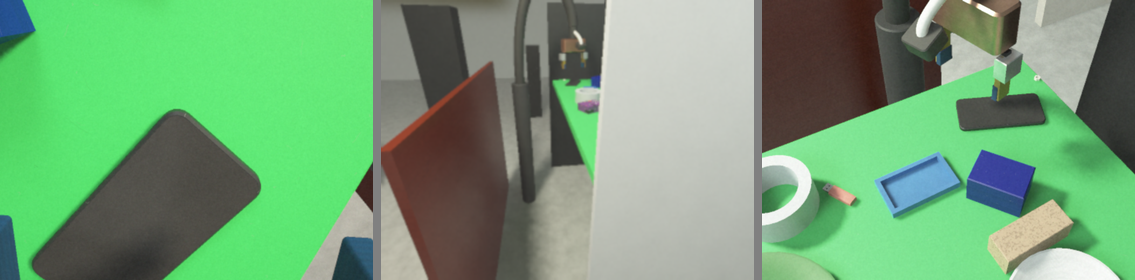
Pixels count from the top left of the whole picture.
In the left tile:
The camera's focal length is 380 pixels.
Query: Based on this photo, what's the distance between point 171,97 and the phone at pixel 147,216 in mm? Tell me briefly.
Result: The distance is about 69 mm.
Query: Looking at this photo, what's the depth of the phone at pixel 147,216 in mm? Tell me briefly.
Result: Estimated at 216 mm.
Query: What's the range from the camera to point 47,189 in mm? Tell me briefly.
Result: Looks like 222 mm.
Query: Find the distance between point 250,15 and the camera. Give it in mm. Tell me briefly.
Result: It's about 187 mm away.
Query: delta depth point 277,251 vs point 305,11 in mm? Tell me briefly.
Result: Point 277,251 sits 45 mm further back.
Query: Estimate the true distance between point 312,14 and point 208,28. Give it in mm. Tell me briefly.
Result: Around 49 mm, point to point.
